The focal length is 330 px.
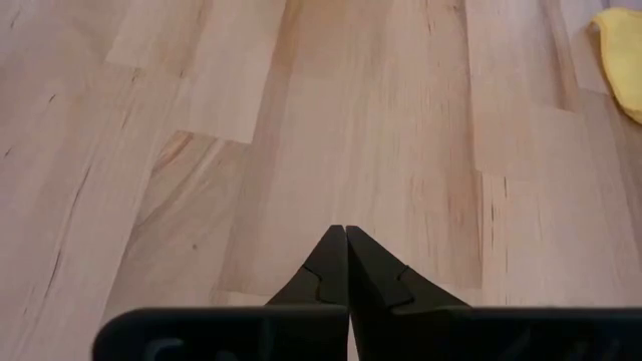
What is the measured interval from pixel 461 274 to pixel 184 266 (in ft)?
0.479

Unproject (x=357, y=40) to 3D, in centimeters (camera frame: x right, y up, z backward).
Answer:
(2.7, 9.9, -22.5)

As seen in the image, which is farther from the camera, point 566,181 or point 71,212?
point 566,181

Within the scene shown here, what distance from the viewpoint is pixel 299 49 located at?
213mm

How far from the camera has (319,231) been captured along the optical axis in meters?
0.173

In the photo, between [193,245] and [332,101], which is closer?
[193,245]

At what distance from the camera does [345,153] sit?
0.192 m

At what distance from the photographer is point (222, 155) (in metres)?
0.177

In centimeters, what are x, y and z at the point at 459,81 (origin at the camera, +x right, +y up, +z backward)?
(10.0, 7.2, -22.9)

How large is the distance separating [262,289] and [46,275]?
9.5 cm

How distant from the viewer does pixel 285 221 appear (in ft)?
0.562

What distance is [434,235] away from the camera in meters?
0.185

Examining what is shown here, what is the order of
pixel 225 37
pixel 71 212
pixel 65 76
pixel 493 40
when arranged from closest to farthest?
pixel 71 212 < pixel 65 76 < pixel 225 37 < pixel 493 40

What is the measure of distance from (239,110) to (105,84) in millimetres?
74

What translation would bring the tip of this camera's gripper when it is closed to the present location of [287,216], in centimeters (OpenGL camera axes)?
(-2.7, 0.1, -6.3)

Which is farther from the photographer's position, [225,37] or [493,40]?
[493,40]

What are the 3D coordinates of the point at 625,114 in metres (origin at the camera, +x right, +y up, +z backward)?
(0.237, 0.053, -0.249)

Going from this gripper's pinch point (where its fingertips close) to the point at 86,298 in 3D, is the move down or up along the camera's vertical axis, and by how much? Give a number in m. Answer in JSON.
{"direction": "down", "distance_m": 0.032}

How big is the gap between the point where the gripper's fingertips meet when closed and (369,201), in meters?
0.078

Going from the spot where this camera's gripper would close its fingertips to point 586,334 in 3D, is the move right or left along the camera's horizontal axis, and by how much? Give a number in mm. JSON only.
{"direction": "right", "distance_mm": 20}

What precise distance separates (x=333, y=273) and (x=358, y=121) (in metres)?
0.144

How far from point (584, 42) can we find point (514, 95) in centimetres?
10.4

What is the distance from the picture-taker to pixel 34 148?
16.0cm

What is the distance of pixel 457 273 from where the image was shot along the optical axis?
0.179 m

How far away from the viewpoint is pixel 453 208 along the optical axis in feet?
0.633

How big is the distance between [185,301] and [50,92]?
13.3cm

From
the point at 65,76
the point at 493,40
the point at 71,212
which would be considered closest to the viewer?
the point at 71,212
